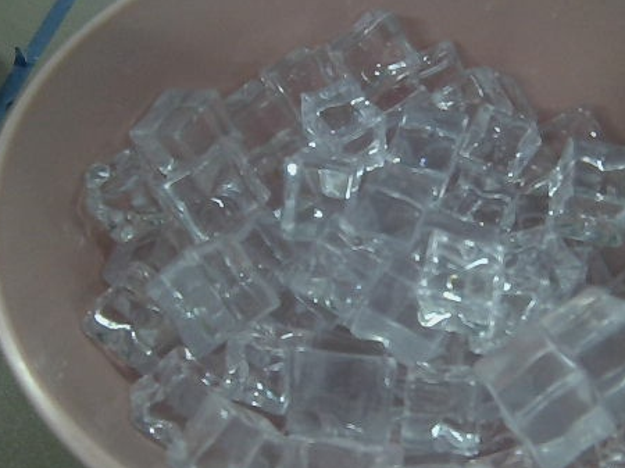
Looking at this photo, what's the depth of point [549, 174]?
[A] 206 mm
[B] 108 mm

[A] 206 mm

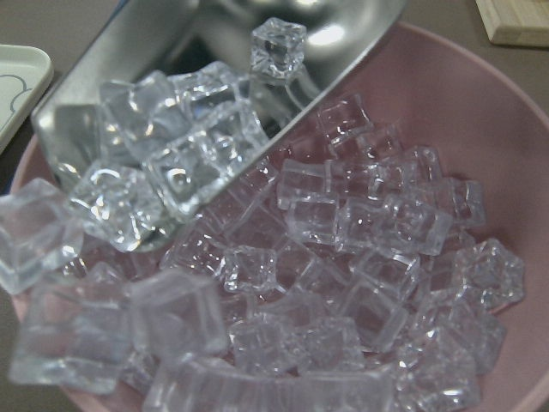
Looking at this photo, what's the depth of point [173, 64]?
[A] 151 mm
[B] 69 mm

[A] 151 mm

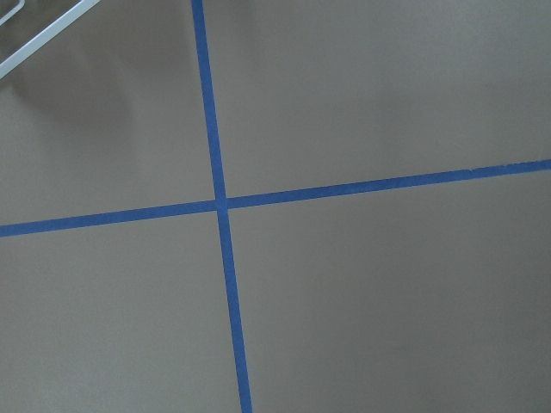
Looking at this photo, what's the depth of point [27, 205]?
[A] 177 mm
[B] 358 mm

[B] 358 mm

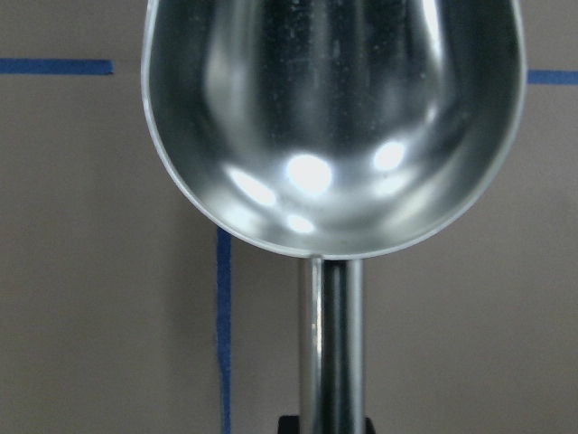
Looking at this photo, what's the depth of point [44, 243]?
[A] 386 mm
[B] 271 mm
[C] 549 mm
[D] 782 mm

[B] 271 mm

